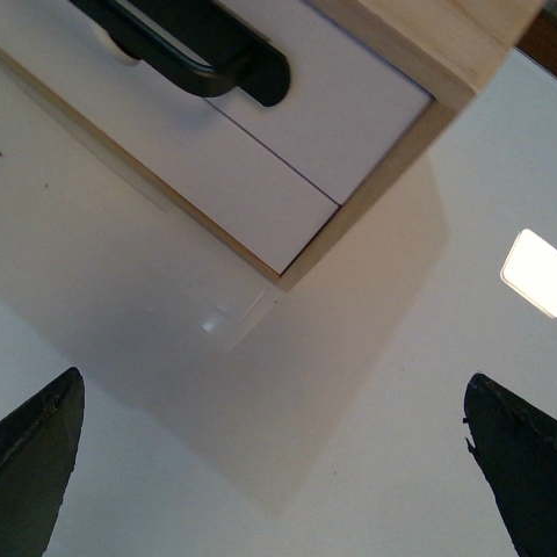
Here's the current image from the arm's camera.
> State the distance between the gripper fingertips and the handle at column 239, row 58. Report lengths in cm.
15.8 centimetres.
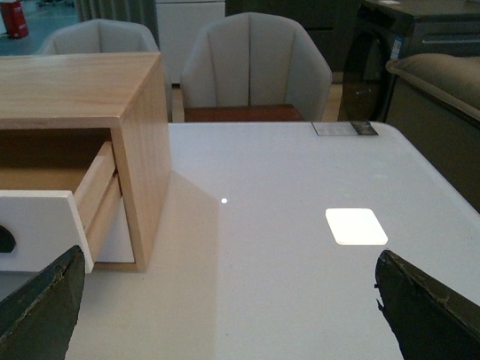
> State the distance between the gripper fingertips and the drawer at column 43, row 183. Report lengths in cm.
34.5 centimetres.
